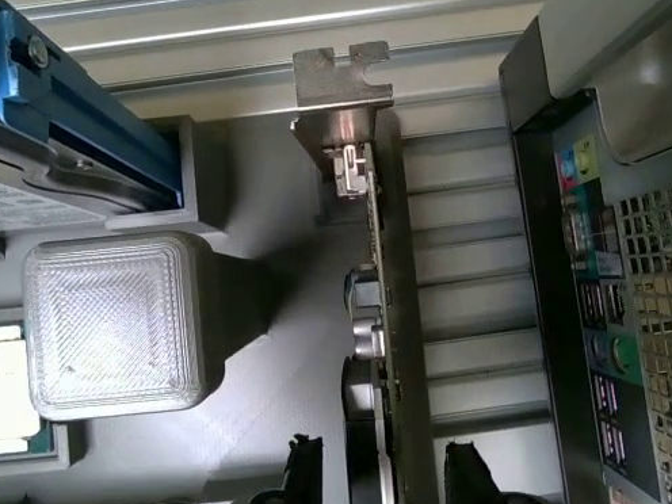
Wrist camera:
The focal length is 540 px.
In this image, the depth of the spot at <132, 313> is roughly 8 centimeters.
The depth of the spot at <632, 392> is 18 centimeters.
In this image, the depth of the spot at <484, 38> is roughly 23 centimeters.
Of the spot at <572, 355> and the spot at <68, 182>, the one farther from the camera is the spot at <572, 355>.
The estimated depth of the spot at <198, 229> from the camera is 21 centimeters.
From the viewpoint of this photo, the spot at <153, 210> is 19 centimeters away.
